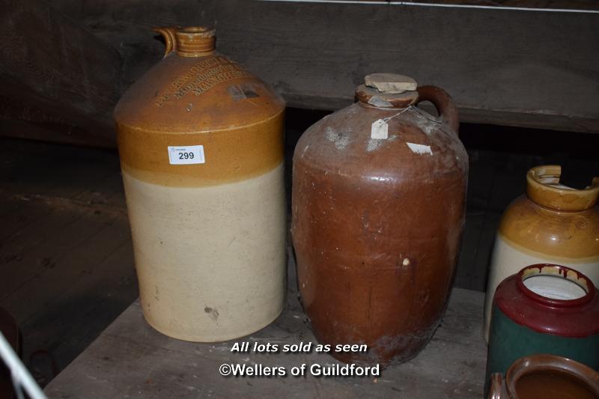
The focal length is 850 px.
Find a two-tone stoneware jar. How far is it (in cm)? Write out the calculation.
Pixel: (204, 191)
Opposite edges: (191, 27), (218, 339)
Size in pixels = √((218 - 191)² + (339 - 27)²) = 313 px
Physical size ≈ 43.1 cm
Distance from the camera = focal length · physical size / size in pixels = 850 · 43.1 / 313 = 117.0 cm
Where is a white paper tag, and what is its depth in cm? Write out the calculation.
Pixel: (186, 155)
Opposite edges: (168, 156), (203, 153)
Size in pixels = √((203 - 168)² + (156 - 153)²) = 35 px
Physical size ≈ 4.5 cm
Distance from the camera = focal length · physical size / size in pixels = 850 · 4.5 / 35 = 109.3 cm
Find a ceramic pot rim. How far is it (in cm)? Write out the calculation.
Pixel: (556, 274)
Opposite edges: (517, 276), (594, 291)
Size in pixels = √((594 - 517)² + (291 - 276)²) = 78 px
Physical size ≈ 10.1 cm
Distance from the camera = focal length · physical size / size in pixels = 850 · 10.1 / 78 = 110.1 cm
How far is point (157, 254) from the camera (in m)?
1.21
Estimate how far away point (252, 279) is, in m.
1.23
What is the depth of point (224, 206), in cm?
116.2
